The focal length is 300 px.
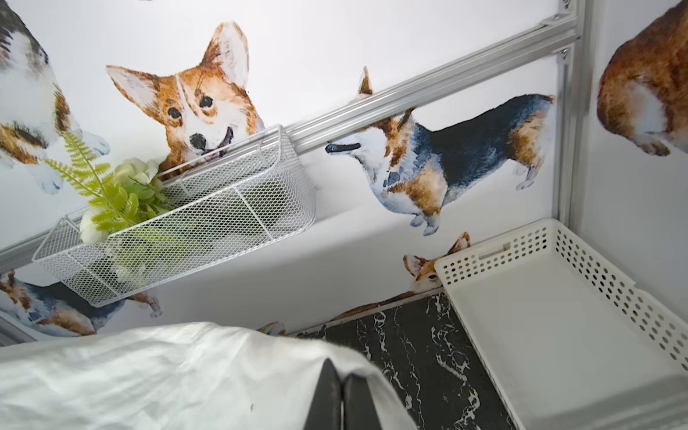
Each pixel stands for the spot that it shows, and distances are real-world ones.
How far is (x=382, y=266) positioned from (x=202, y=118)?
0.432 metres

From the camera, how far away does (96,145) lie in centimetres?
45.7

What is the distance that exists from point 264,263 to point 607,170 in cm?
61.8

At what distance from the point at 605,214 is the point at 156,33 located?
0.729 metres

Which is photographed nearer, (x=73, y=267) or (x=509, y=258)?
(x=73, y=267)

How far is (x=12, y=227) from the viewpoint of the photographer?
20.56 inches

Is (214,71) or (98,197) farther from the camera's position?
(214,71)

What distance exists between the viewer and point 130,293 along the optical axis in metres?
0.456

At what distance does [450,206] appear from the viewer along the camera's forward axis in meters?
0.567

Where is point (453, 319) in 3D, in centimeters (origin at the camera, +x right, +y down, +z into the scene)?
(21.9, 19.4, 59.4)

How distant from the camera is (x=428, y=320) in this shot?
0.612m

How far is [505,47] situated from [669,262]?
1.167 feet

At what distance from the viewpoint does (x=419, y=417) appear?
1.621 ft

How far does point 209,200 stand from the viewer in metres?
0.384

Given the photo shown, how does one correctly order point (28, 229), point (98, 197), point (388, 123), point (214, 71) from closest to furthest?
point (98, 197) < point (214, 71) < point (388, 123) < point (28, 229)

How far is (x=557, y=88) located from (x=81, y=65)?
69.8 cm

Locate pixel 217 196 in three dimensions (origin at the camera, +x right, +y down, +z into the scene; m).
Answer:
(-0.166, -0.023, 0.385)

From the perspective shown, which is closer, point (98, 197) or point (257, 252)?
point (98, 197)

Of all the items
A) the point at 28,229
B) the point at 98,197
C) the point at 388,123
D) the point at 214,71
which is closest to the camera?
the point at 98,197

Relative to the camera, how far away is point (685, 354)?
39.7 centimetres

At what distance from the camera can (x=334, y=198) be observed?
0.540 metres

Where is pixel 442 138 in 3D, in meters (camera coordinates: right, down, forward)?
(0.166, -0.120, 0.493)

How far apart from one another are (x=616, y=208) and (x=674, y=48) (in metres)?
0.230
